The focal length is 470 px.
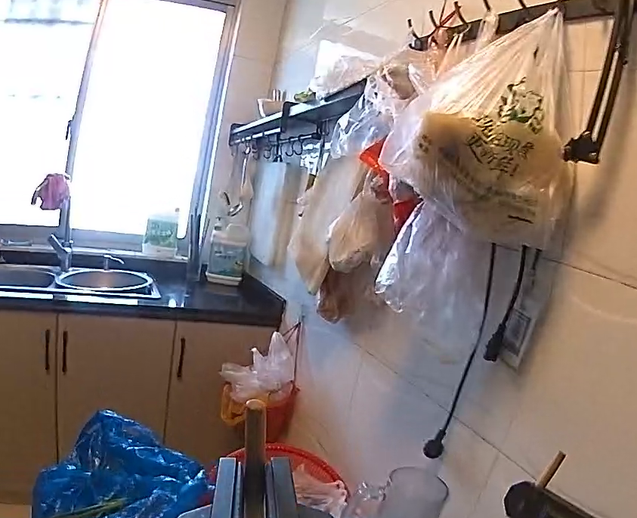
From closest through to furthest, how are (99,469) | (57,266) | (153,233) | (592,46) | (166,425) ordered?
(592,46), (99,469), (166,425), (57,266), (153,233)

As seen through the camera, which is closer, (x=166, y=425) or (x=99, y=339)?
(x=99, y=339)

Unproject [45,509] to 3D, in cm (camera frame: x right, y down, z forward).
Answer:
(-47.4, 42.3, 62.2)

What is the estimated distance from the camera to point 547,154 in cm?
54.7

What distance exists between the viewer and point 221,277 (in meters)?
1.82

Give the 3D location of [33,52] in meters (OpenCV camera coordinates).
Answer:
(-1.147, -0.956, 1.584)

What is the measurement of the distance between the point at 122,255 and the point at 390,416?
130.8cm

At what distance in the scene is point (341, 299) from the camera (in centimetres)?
111.3

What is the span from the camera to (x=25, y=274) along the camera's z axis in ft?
4.63

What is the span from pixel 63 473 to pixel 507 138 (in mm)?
890

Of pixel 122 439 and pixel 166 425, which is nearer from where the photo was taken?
pixel 122 439

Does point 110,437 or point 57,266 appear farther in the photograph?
point 57,266

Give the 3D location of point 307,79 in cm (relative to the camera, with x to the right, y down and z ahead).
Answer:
(-2.4, -64.8, 158.5)

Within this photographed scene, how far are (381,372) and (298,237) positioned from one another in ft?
1.53

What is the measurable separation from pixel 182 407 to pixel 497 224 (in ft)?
3.88

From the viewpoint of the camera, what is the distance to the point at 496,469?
0.64 metres

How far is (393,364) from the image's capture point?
0.94 meters

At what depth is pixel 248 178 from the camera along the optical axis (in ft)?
5.92

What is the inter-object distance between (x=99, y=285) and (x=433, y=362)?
1139mm

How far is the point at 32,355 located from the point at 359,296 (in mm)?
966

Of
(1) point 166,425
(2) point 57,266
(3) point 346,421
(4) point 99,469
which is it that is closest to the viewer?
(4) point 99,469

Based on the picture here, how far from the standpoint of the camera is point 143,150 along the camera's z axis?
1840 millimetres

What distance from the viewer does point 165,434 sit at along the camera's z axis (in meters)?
1.39
